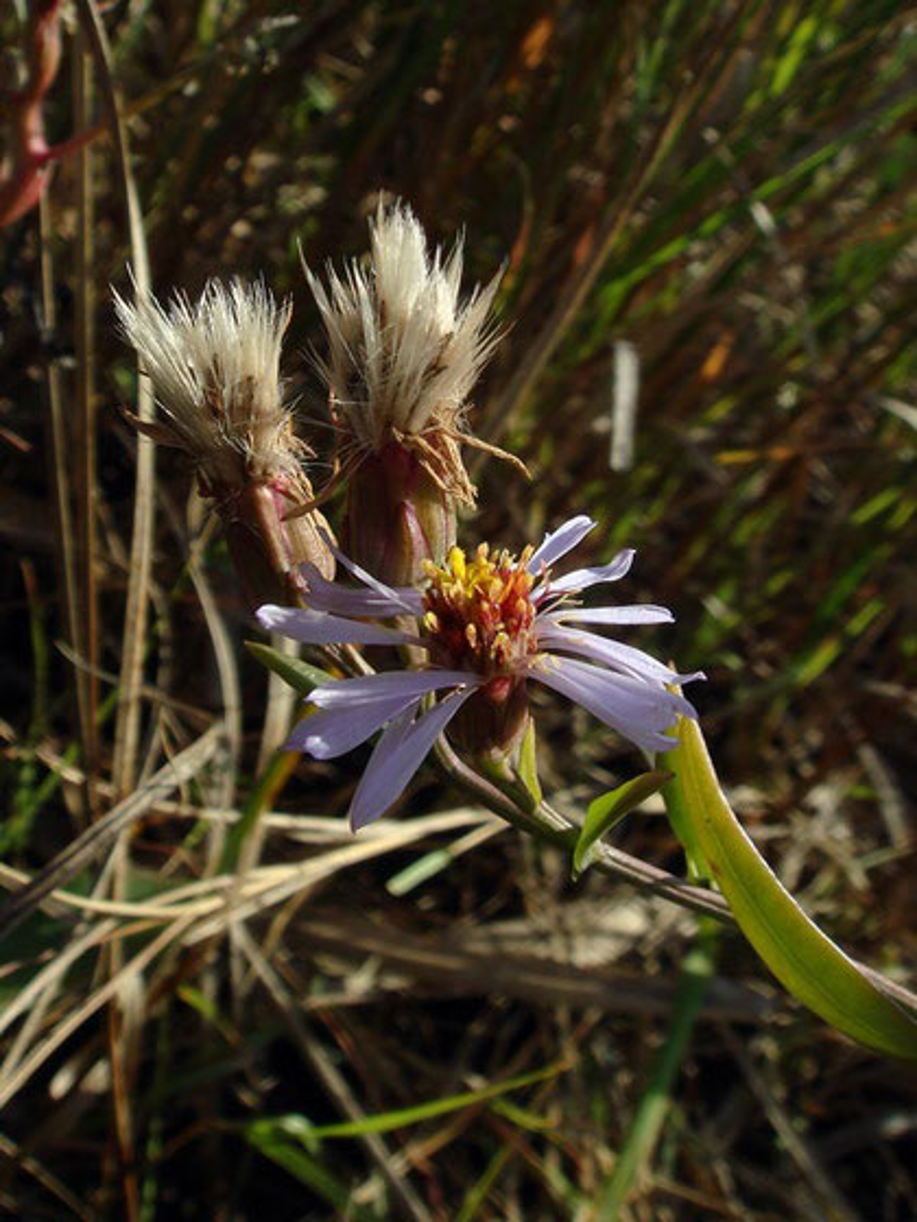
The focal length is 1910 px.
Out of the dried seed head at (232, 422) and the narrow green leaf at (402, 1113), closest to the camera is the dried seed head.
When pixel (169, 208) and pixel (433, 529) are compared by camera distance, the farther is pixel (169, 208).
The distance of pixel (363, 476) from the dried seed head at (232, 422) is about 9 mm.
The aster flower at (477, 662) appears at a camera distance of 121 mm.
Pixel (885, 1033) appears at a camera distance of 116 mm.
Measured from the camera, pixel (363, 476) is 122 mm away.
